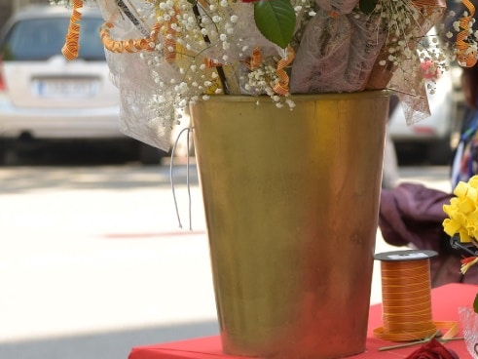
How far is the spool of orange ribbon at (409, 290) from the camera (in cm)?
354.8
